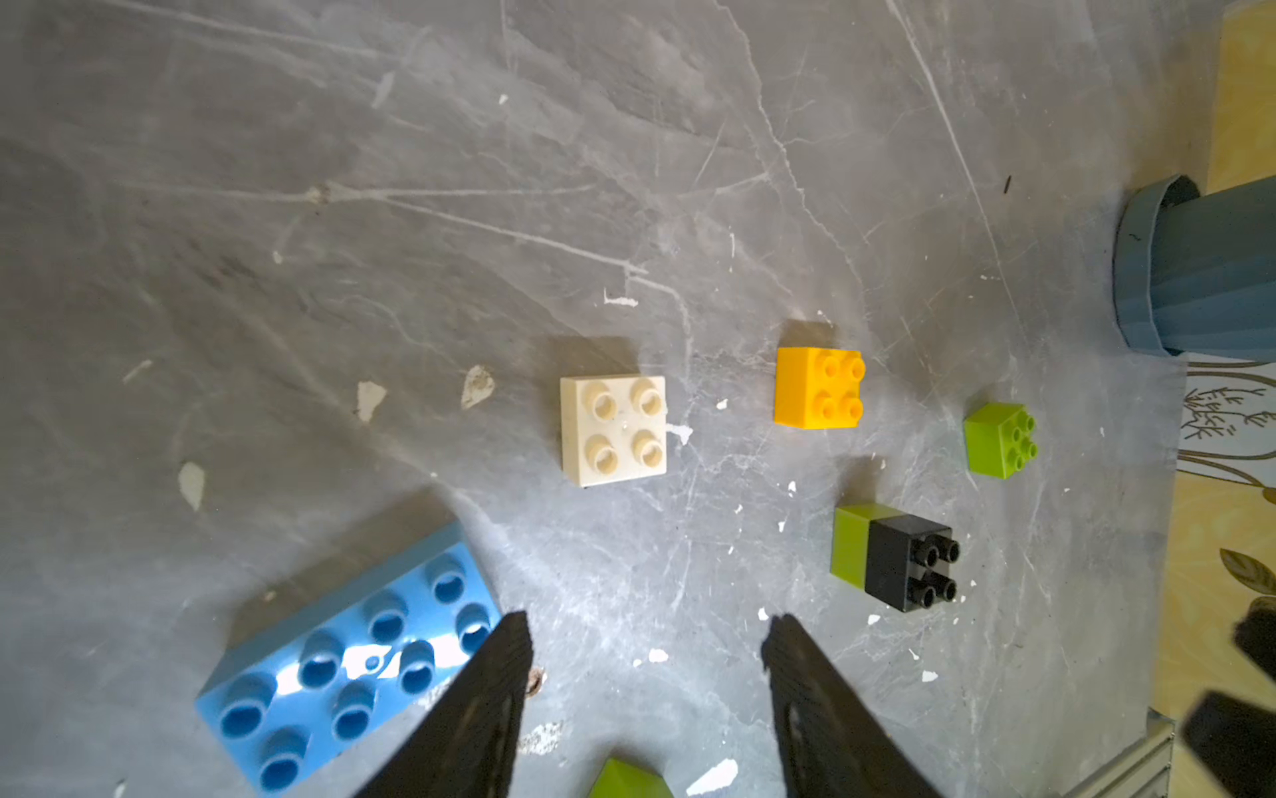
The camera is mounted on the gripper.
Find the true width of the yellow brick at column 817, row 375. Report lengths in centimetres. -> 3.5 centimetres
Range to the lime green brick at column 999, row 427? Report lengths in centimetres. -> 24.9 centimetres
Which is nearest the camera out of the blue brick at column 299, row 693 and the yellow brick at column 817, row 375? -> the blue brick
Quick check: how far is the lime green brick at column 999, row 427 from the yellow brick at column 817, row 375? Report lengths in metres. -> 0.148 metres
